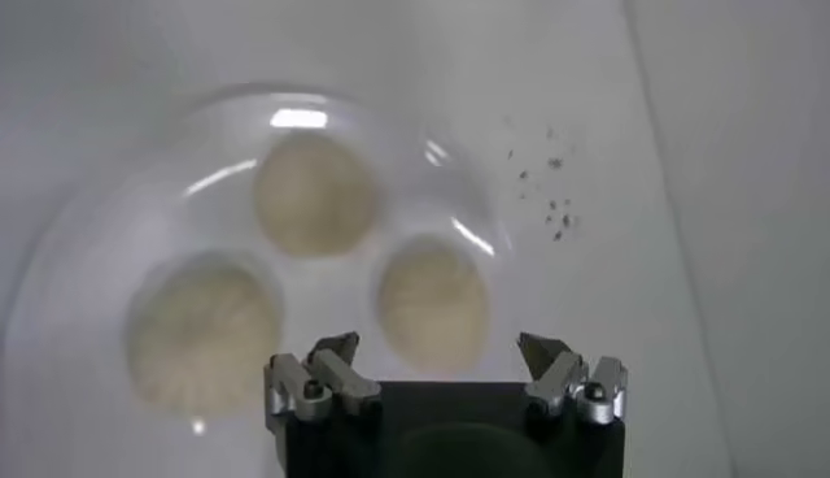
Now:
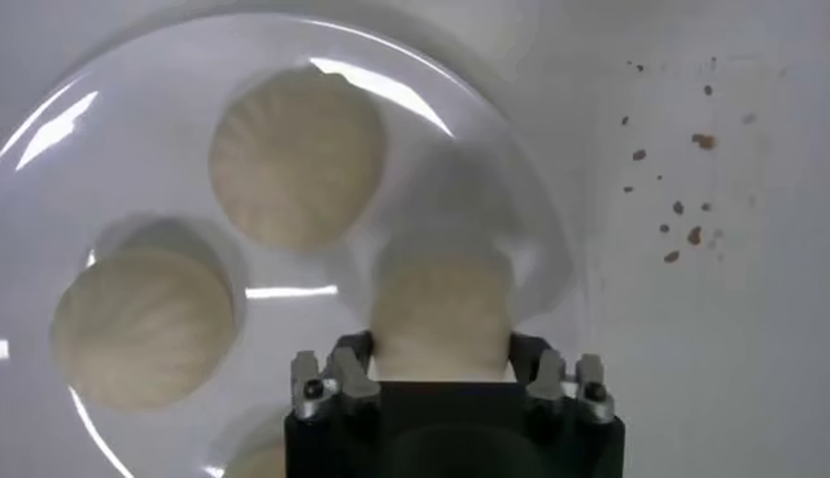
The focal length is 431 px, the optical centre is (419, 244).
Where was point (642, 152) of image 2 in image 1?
[528, 171]
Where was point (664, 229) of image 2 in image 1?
[549, 219]
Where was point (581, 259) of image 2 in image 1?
[510, 243]
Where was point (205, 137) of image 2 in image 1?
[239, 180]
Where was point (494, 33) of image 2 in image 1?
[428, 103]
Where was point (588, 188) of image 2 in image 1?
[503, 196]
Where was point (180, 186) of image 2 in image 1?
[220, 221]
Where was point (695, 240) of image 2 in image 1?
[567, 224]
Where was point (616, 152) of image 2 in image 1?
[514, 172]
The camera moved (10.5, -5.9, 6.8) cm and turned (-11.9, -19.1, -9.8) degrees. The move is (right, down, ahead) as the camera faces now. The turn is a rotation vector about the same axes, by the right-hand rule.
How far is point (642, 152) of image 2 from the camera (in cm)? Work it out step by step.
Match in image 1: (528, 171)
Lens distortion: small
Corrected for the turn = (528, 171) rotated by (11.9, 19.1, 9.8) degrees = (738, 91)
Disparity in x = 738 - 642 = 96 px
Pixels from centre = 738 - 419 = 319 px
Depth = (focal length * move right - pixels from centre * move ahead) / disparity = (431 * 10.5 - 319 * 6.8) / 96 = (4525.5 - 2169.2) / 96 = 2356.3 / 96 = 24.5 cm
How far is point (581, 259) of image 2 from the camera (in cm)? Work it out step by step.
Match in image 1: (510, 243)
Lens distortion: small
Corrected for the turn = (510, 243) rotated by (11.9, 19.1, 9.8) degrees = (689, 177)
Disparity in x = 689 - 581 = 108 px
Pixels from centre = 689 - 419 = 270 px
Depth = (focal length * move right - pixels from centre * move ahead) / disparity = (431 * 10.5 - 270 * 6.8) / 108 = (4525.5 - 1836) / 108 = 2689.5 / 108 = 24.9 cm
